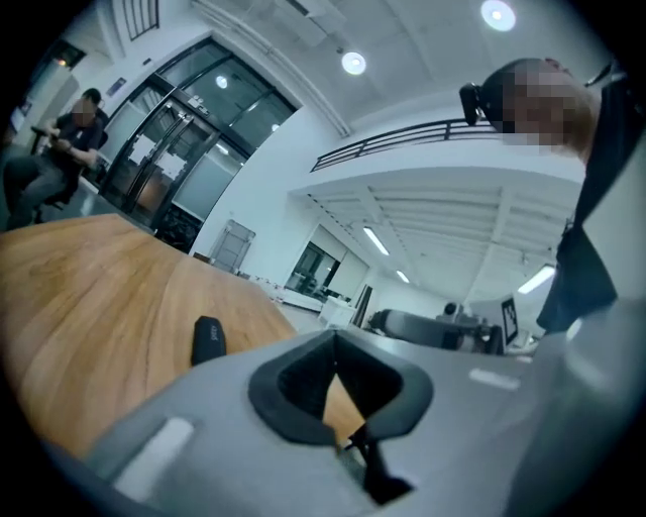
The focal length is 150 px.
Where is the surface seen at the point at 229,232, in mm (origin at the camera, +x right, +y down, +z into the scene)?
(-1921, -450, 2604)

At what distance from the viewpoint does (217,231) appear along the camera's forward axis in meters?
2.502

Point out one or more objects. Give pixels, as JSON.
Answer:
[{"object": "glasses case", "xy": [207, 338]}]

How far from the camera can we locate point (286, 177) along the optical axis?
305.3 cm

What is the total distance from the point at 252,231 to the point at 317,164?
2150mm

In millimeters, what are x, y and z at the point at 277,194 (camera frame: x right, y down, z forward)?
(-1127, -1325, 3036)

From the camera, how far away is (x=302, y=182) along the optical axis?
2.922 metres

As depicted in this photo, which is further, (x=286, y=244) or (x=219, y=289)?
(x=286, y=244)

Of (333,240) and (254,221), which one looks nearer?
(254,221)

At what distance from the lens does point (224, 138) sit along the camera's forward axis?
2.308 meters

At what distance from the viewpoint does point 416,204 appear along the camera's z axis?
1.897m

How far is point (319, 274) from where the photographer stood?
4.541m

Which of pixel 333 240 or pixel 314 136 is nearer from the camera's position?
pixel 314 136

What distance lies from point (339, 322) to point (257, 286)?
3330 mm

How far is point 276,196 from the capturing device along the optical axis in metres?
3.036

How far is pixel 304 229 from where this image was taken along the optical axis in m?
3.632

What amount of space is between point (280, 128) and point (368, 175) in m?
2.587

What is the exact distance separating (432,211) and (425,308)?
3.849 m
